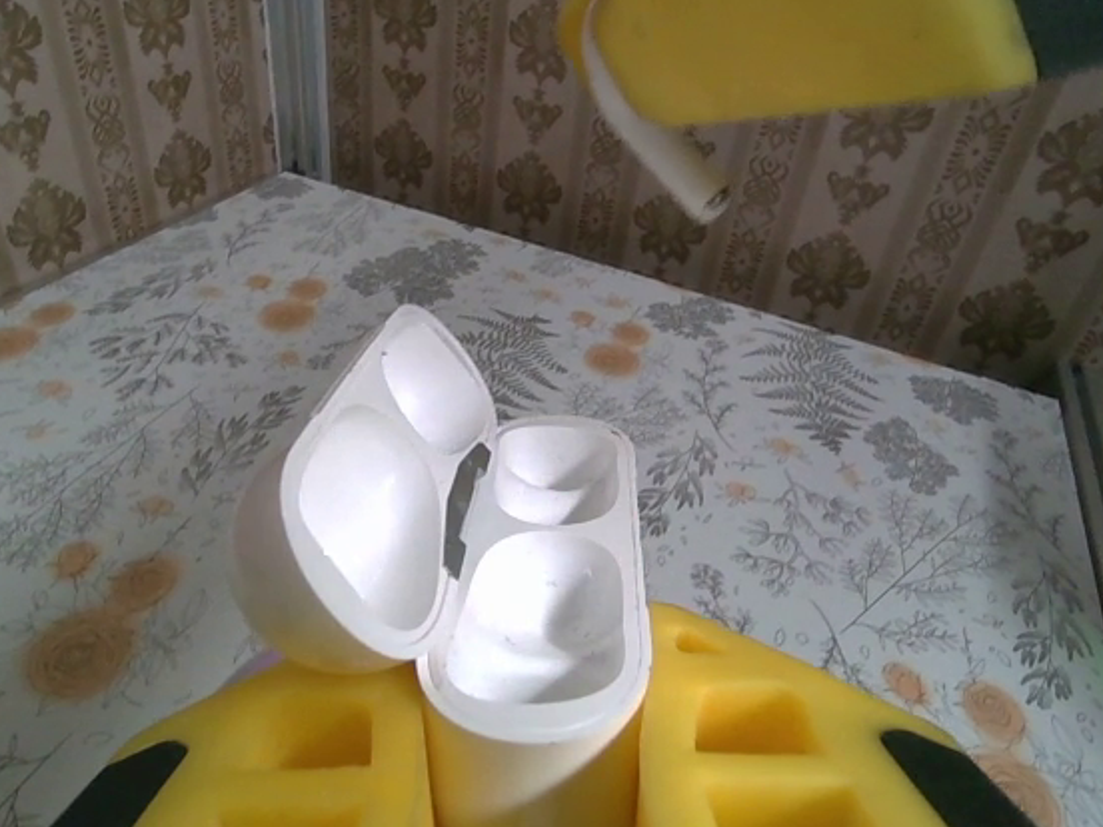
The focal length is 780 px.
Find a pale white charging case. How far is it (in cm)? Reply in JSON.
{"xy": [386, 552], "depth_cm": 7.2}
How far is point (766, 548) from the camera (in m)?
0.426
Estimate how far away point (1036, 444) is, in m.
0.523
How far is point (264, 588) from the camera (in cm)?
6.1
